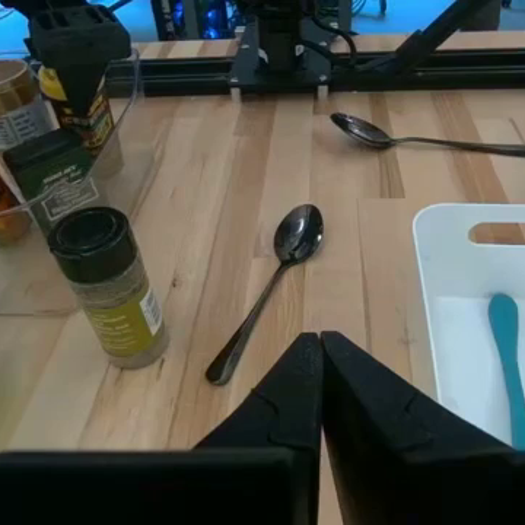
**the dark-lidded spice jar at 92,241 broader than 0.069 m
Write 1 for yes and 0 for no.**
0

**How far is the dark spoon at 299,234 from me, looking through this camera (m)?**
0.38

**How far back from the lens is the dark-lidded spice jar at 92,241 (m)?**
0.25

